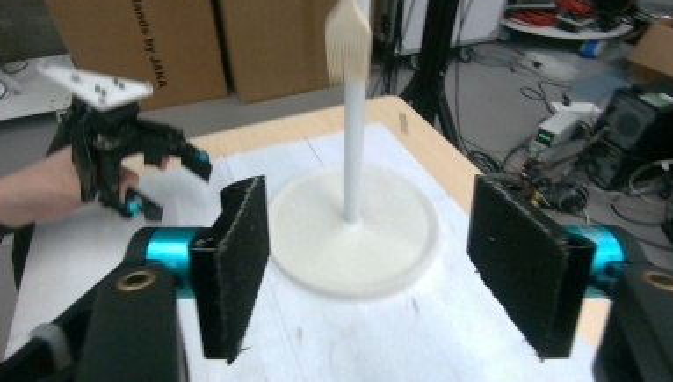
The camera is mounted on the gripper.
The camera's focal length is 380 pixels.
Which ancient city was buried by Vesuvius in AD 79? Pompeii
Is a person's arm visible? Yes, on the left.
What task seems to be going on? Someone seems to be using hand-held grippers to handle items around a white stand on a table.
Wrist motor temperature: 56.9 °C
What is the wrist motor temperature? The wrist motor temperature is 56.9 °C.
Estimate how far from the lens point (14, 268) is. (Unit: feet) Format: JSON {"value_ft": 1.4}
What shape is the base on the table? The base is round and flat, like a disc.
